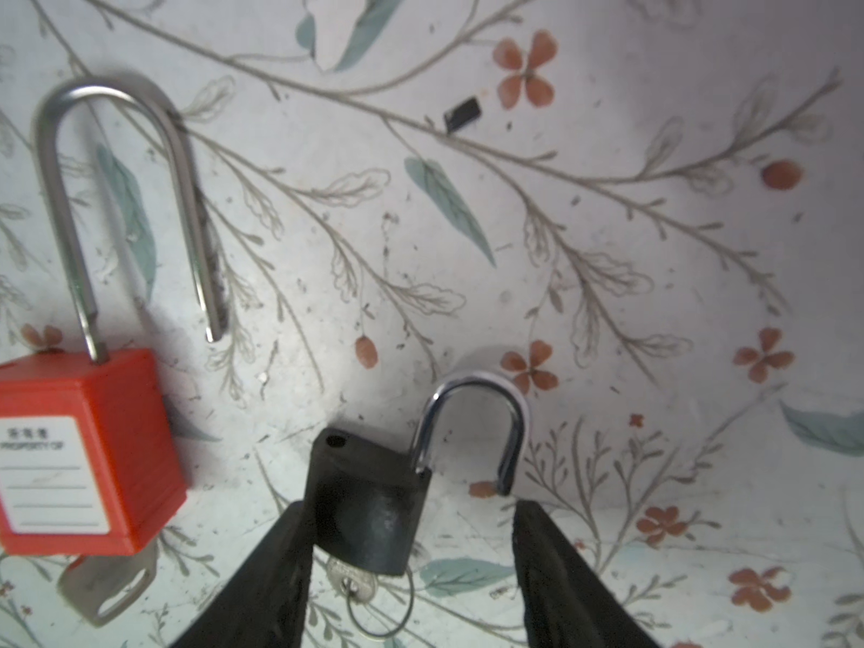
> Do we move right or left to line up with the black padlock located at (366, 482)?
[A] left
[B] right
A
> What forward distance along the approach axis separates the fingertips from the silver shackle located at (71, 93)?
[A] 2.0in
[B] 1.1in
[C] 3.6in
B
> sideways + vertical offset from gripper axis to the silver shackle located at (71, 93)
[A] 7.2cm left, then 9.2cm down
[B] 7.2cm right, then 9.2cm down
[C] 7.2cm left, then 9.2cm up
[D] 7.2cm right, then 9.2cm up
C
